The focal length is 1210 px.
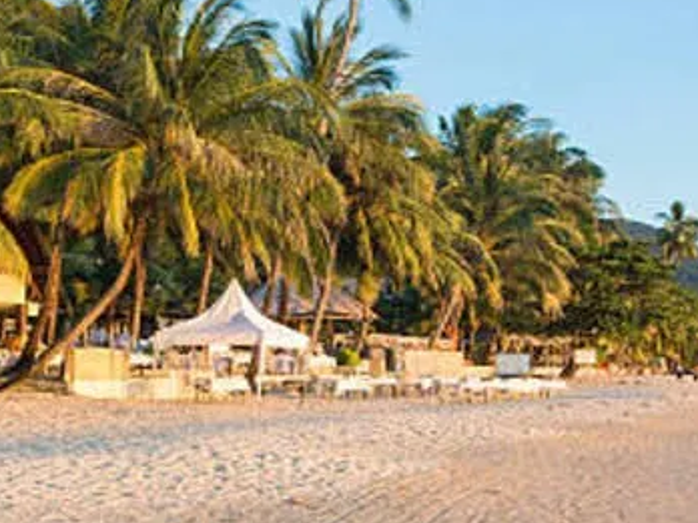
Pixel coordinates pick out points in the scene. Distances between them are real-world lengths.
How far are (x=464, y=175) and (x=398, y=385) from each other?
1445cm

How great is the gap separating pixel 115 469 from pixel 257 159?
487 inches

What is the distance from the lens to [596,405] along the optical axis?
103 feet

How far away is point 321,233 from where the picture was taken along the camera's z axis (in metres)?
30.0

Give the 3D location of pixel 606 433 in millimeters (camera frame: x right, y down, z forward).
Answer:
(4491, 3034, 22723)

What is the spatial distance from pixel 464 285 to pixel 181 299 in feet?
29.4

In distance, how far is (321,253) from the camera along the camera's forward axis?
105ft

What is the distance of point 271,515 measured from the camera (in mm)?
9852

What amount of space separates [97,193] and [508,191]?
24.1m

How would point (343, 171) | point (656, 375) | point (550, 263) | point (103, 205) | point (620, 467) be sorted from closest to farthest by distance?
point (620, 467)
point (103, 205)
point (343, 171)
point (550, 263)
point (656, 375)

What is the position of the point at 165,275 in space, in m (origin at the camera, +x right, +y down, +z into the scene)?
(-5.93, 0.45, 38.68)

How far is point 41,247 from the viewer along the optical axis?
2589cm

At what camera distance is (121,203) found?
2065cm

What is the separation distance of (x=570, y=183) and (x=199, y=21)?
1416 inches

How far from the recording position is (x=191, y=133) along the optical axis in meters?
21.8

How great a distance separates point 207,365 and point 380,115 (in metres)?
7.53

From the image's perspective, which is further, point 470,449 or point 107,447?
point 470,449

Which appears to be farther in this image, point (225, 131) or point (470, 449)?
point (225, 131)

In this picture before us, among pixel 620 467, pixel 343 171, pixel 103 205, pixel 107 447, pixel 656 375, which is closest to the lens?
pixel 107 447

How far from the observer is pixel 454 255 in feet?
122

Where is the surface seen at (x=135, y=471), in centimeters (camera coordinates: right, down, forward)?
(-207, 203, 1168)

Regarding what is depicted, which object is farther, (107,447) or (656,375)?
(656,375)

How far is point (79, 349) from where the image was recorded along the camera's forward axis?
2158cm
